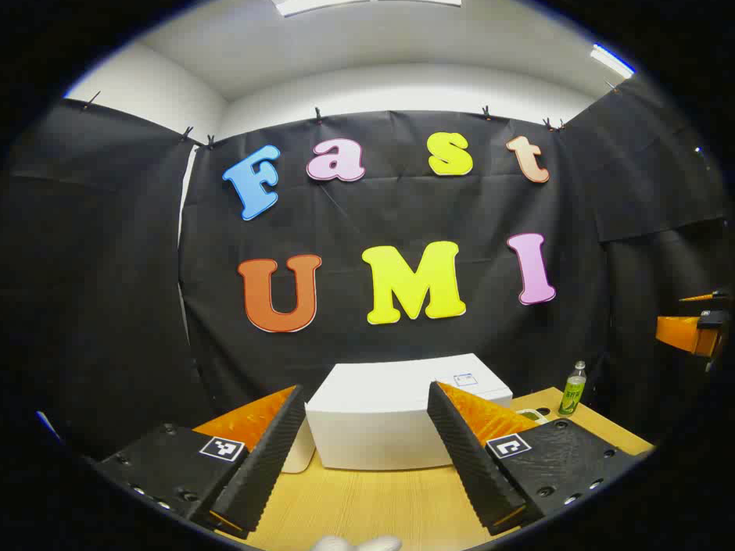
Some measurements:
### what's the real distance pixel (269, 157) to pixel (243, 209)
26.1 centimetres

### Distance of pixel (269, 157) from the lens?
83.2 centimetres

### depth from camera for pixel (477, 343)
76.5 centimetres

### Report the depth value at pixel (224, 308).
76.2 centimetres

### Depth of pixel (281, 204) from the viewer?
82.3 centimetres

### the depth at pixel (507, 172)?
81.7 centimetres

